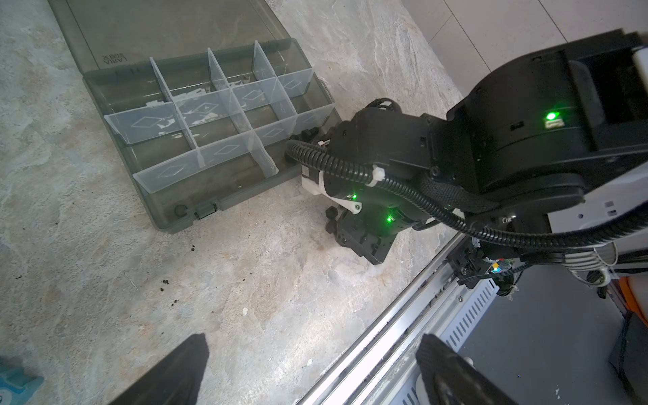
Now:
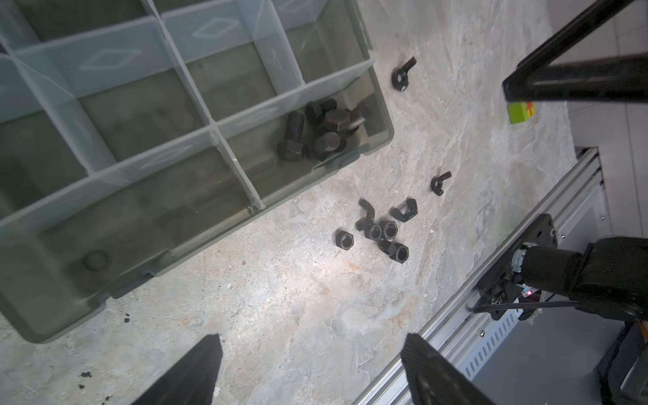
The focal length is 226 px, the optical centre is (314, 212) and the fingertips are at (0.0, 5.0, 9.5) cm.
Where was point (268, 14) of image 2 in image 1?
[278, 87]
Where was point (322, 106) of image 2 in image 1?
[311, 131]
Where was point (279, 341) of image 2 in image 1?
[289, 280]
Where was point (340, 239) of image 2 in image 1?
[329, 213]
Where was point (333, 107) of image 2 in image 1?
[317, 133]
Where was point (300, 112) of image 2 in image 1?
[297, 136]
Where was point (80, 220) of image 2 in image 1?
[175, 188]
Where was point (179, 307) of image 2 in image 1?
[223, 246]
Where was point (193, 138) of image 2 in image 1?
[242, 137]
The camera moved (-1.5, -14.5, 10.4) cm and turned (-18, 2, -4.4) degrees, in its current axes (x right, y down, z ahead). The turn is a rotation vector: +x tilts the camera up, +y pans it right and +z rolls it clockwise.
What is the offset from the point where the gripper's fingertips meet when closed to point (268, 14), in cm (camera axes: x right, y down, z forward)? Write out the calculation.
Same point in image 1: (278, 87)
Lens distortion: small, but non-square pixels can throw off triangulation
Depth: about 16.7 cm
Right of the camera: about -3.4 cm
Down from the camera: about -13.8 cm
From the fingertips = (right, down, depth) - fingertips = (-3.4, -13.8, 16.7) - (0.0, 5.0, 9.5) = (-3.4, -18.8, 7.2) cm
Would closing now pinch that exact spot? no
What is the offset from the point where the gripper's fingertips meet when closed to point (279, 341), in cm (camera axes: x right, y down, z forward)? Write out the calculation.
Same point in image 1: (289, 280)
Lens distortion: small
Corrected for the turn = (289, 280) rotated by (18, -2, 4.4) degrees = (280, 205)
Disparity in y = 205 - 341 = -136 px
Pixels from centre = 205 - 212 = -7 px
Depth = (focal length * move down - pixels from centre * move ahead) / disparity = (226 * (-14.5) - (-7) * 10.4) / (-136) = (-3277 - (-72.8)) / (-136) = -3204.2 / (-136) = 23.6 cm
Right of the camera: about -3.6 cm
Down from the camera: about 12.5 cm
From the fingertips = (right, down, depth) - fingertips = (-3.6, 12.5, 23.6) - (0.0, 5.0, 9.5) = (-3.6, 7.5, 14.1) cm
Would closing now pinch that exact spot? no
